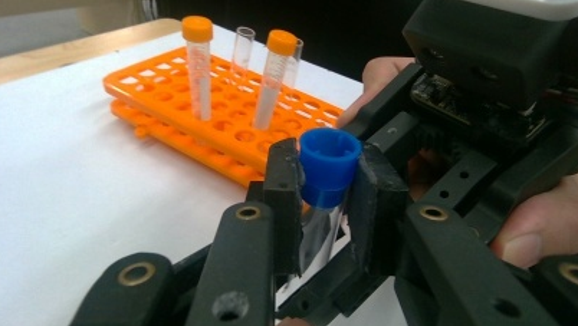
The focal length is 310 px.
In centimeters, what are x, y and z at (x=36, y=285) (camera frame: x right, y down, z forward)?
(-15.8, 7.6, 19.4)

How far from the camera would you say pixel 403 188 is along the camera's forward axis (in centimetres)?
7.7

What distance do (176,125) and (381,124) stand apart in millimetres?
194

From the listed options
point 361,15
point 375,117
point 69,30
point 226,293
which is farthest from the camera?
point 69,30

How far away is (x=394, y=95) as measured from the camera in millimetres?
142

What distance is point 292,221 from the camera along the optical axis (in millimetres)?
78

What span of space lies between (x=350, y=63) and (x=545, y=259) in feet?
3.683

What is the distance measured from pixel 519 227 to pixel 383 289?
15.6 centimetres

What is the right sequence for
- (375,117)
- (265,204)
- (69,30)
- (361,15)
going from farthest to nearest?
1. (69,30)
2. (361,15)
3. (375,117)
4. (265,204)

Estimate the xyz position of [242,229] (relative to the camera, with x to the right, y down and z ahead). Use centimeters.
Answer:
(-1.0, 1.4, 6.6)

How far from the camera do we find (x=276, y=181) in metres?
0.081

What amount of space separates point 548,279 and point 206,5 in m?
1.501

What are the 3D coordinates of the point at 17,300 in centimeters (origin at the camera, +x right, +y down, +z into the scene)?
(-16.2, 8.3, 18.6)

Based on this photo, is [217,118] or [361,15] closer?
[217,118]

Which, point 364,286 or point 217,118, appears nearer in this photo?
point 364,286

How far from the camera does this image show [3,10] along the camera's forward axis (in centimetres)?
123.7

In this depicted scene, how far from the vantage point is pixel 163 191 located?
0.871ft

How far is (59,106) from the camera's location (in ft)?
1.057

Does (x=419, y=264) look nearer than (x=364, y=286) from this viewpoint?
Yes

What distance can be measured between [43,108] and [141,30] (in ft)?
0.936

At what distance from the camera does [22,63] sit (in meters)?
0.405

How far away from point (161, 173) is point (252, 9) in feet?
3.713

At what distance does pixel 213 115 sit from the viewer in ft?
0.903
